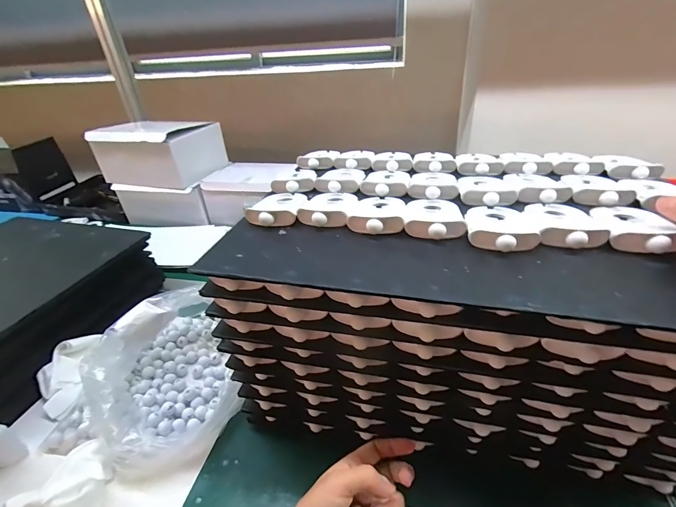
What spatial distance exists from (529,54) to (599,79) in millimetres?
241

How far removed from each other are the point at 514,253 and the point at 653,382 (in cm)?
14.2

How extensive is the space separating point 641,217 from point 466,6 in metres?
1.36

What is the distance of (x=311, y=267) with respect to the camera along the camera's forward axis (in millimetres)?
310

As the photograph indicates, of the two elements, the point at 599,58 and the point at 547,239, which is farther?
the point at 599,58

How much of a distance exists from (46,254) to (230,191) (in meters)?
0.41

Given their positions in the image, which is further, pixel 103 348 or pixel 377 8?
pixel 377 8

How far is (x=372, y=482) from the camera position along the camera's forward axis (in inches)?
11.83

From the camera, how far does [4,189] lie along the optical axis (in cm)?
95.4

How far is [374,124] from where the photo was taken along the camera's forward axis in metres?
1.70

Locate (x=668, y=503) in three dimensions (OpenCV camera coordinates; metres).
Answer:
(0.330, 0.251, 0.348)

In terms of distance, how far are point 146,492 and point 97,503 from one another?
0.159 ft

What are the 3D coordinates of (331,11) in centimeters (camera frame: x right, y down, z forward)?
(-2.7, -94.3, 135.5)

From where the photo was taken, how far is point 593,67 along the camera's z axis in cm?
114.6

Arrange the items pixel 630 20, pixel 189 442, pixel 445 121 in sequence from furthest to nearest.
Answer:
pixel 445 121
pixel 630 20
pixel 189 442

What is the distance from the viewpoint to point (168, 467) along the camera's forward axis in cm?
39.3

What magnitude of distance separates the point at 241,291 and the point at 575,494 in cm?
41.6

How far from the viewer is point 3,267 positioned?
548 millimetres

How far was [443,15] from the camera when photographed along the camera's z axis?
1.35m

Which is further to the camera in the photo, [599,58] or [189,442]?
[599,58]

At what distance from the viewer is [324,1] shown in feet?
4.34

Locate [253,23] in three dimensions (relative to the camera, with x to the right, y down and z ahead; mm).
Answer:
(-305, -837, 1262)

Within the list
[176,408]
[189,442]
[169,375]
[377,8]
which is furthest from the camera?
[377,8]
